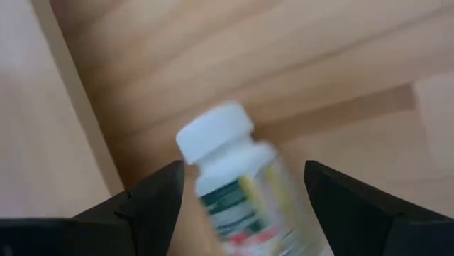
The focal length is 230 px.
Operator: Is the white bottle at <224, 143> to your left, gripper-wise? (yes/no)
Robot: Yes
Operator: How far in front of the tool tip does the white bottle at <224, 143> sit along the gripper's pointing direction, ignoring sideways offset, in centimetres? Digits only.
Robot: 0.6
